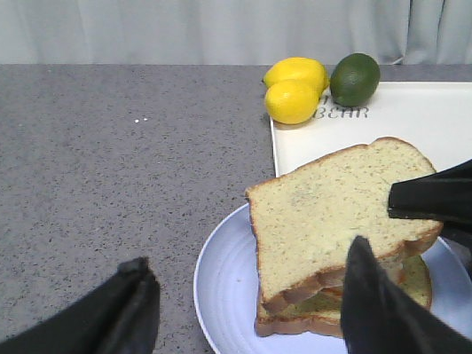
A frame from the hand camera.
Is the green fruit small enough across to fit a 10 centimetres opening?
(A) Yes
(B) No
Answer: (A) Yes
What's the length of the vector from the green fruit at pixel (354,79) to the tray at pixel (445,119)?
(A) 30.6 centimetres
(B) 66.6 centimetres
(C) 145.2 centimetres
(D) 14.0 centimetres
Answer: (D) 14.0 centimetres
